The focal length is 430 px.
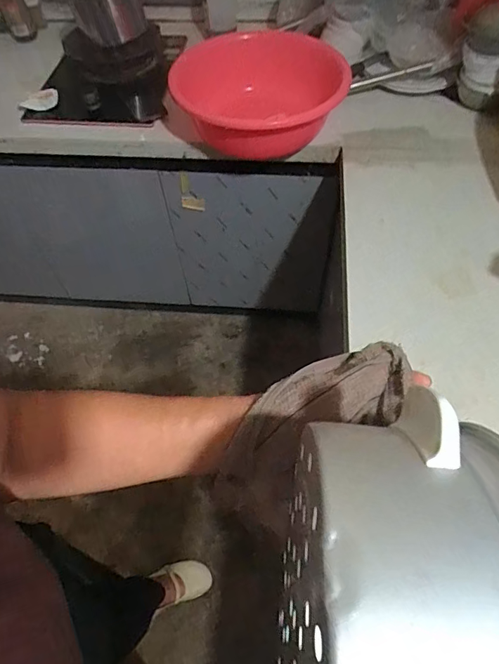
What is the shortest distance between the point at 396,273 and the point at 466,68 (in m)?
0.53

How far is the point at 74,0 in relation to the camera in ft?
3.34

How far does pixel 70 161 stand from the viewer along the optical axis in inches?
40.08

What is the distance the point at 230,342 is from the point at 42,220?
0.70 meters

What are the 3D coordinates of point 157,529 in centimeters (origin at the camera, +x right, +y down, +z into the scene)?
(-26.6, 57.4, 125.7)

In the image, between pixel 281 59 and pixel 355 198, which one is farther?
pixel 281 59

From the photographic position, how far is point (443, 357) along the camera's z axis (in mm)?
648

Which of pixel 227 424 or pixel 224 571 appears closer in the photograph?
pixel 227 424

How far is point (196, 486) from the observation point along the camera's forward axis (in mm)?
1310

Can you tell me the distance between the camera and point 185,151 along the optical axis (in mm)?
968

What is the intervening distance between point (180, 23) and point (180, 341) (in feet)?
3.09

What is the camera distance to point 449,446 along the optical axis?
19.4cm

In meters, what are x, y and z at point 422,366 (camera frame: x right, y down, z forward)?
(0.256, 0.050, 0.640)

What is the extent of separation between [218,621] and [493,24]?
1473 mm

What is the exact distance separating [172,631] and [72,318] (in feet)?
3.42

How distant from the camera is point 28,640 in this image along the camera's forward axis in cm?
24.3

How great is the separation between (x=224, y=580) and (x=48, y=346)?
3.265ft

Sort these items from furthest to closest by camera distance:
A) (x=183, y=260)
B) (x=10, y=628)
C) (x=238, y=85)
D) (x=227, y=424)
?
(x=183, y=260), (x=238, y=85), (x=227, y=424), (x=10, y=628)

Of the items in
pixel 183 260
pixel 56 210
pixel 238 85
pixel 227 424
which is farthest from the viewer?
pixel 183 260

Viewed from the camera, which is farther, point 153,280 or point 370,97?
point 153,280

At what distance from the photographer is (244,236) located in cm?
119.1

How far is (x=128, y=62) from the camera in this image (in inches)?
41.73

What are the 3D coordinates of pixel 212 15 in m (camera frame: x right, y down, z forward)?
(-0.092, -0.791, 1.081)
